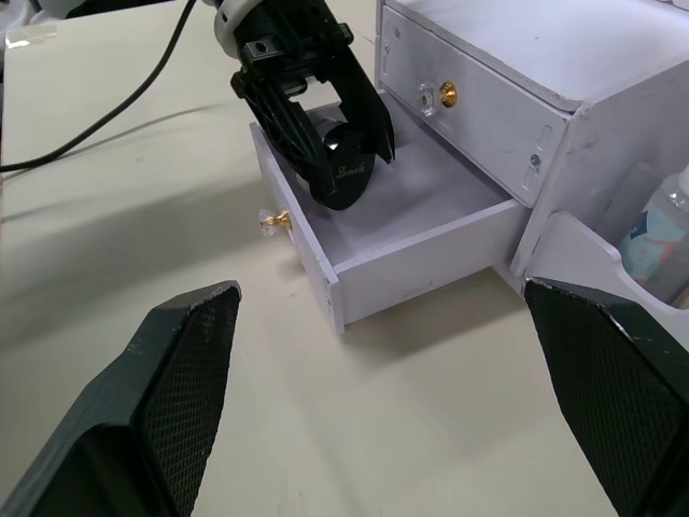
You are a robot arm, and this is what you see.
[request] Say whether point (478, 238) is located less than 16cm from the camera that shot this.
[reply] no
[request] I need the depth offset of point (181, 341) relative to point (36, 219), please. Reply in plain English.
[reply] My estimate is -24.8cm.
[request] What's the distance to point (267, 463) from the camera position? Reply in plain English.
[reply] I'd estimate 20.2cm.
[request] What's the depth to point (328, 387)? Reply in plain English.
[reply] Roughly 22.6cm from the viewpoint.
